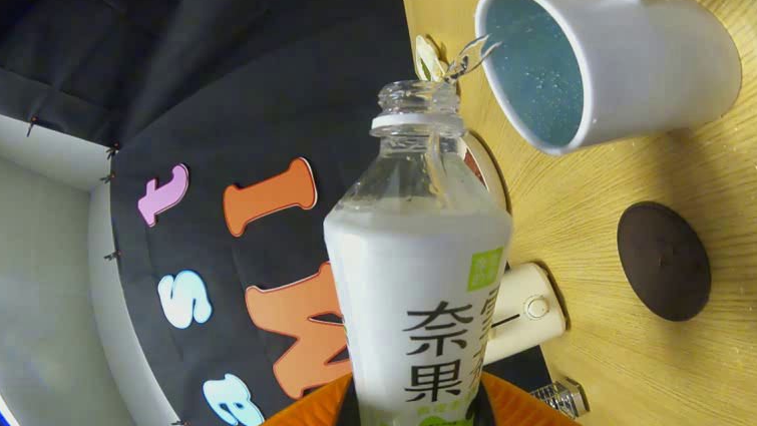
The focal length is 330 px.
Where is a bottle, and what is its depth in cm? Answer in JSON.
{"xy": [414, 227], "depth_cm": 8.2}
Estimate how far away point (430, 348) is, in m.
0.094
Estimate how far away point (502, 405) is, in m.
0.110
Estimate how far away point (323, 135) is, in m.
0.815
